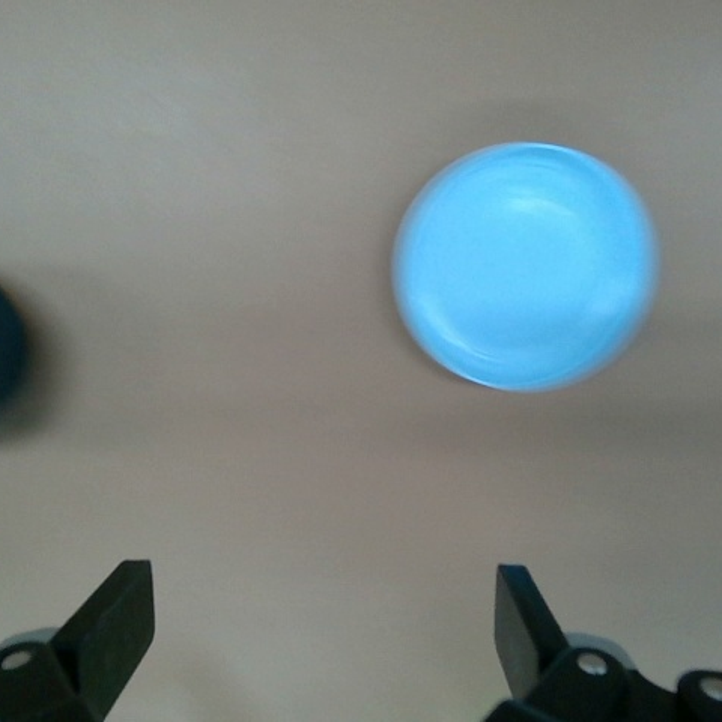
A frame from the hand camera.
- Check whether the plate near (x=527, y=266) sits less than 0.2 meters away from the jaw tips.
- no
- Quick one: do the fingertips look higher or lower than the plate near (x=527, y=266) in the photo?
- lower
